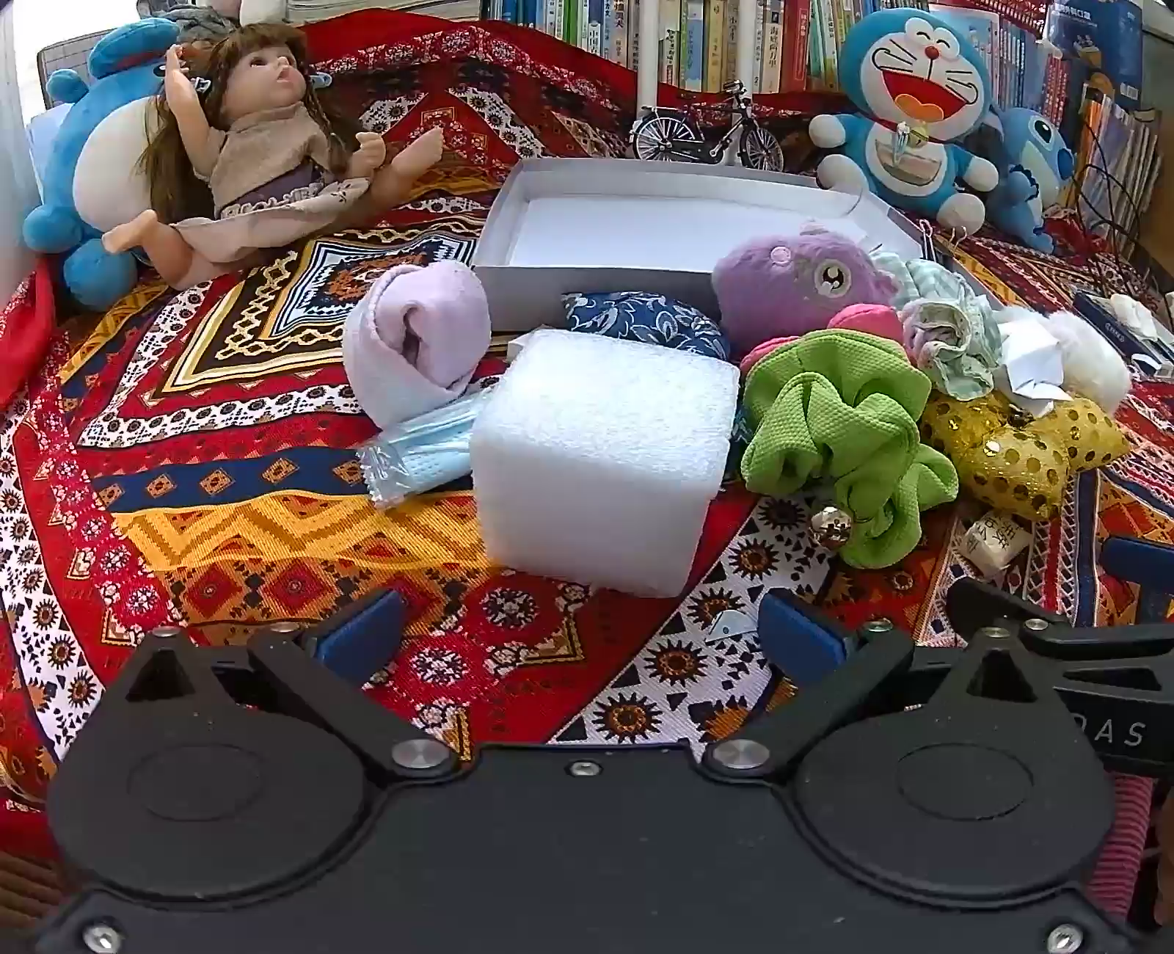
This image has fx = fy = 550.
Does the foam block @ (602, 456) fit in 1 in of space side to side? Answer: no
